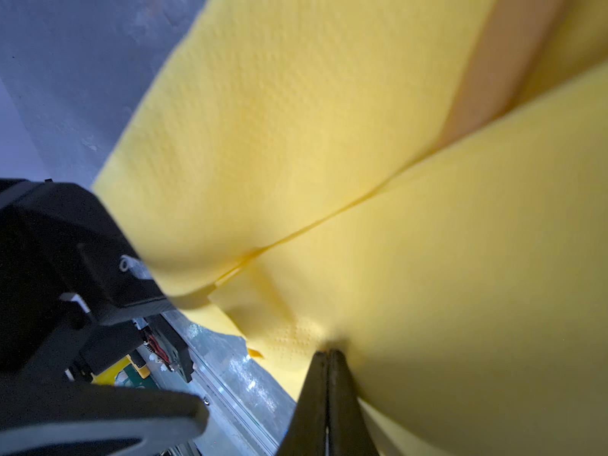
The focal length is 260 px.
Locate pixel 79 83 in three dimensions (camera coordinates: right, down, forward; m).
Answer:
(-0.133, -0.081, 0.163)

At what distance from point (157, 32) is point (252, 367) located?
0.543ft

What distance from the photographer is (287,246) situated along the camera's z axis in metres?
0.077

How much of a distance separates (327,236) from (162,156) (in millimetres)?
45

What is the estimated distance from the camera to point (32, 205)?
105 millimetres

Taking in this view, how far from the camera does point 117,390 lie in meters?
0.072

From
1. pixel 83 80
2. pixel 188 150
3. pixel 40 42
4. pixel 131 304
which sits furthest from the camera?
pixel 40 42

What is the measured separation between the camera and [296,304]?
0.294ft

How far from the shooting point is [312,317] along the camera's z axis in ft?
0.288

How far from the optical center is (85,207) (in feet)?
0.370

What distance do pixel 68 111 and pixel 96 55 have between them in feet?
0.351

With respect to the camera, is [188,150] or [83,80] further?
[83,80]

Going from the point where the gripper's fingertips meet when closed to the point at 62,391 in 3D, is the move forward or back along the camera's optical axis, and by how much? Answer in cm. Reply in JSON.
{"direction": "back", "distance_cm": 2.6}

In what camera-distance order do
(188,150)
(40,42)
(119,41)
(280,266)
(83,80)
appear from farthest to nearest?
(40,42)
(83,80)
(119,41)
(280,266)
(188,150)

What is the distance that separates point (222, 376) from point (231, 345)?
0.220 ft

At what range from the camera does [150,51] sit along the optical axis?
0.320 ft

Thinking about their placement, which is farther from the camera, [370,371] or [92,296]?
[92,296]

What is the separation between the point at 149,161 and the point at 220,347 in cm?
16.6

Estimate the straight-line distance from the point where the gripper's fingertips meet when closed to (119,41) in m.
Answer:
0.146

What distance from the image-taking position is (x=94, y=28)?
12.0 cm

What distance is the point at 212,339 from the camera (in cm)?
20.3

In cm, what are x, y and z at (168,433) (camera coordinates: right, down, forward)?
(-3.8, 5.4, 7.8)

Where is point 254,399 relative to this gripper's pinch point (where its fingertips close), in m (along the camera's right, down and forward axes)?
(-0.042, 0.068, 0.097)

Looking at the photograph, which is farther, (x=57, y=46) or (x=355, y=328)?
(x=57, y=46)

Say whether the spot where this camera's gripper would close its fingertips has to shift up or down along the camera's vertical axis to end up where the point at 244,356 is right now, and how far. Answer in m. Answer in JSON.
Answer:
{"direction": "down", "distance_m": 0.030}

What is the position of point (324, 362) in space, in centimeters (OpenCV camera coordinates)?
(0.7, 4.0, 8.2)

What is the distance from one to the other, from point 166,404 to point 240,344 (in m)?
0.096
